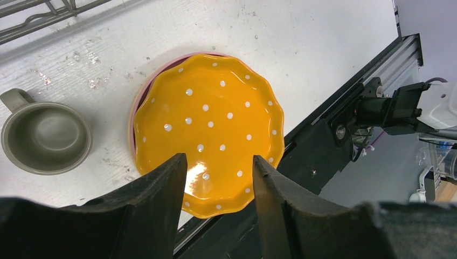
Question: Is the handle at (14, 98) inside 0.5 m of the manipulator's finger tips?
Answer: yep

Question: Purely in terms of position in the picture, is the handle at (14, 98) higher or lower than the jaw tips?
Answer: higher

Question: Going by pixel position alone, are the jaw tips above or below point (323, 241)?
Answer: above

